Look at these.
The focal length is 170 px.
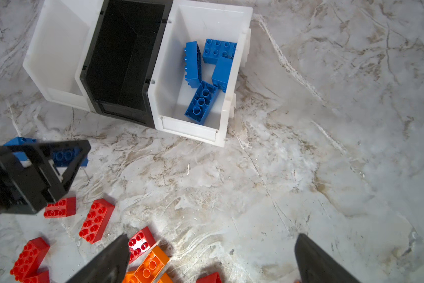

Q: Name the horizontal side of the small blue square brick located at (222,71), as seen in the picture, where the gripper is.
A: left
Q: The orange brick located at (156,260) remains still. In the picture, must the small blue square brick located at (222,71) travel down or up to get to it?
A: down
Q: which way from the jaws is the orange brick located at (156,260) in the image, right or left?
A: left
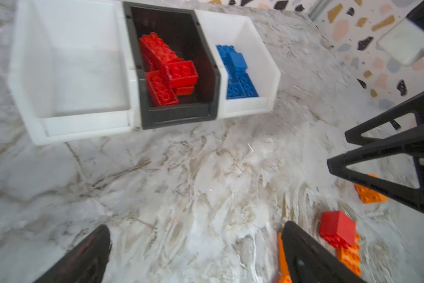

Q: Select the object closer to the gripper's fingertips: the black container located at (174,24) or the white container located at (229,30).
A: black container
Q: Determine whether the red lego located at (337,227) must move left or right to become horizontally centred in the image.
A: left
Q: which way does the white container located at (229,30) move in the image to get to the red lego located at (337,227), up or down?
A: down
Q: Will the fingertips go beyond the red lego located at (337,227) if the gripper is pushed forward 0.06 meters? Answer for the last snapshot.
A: No.
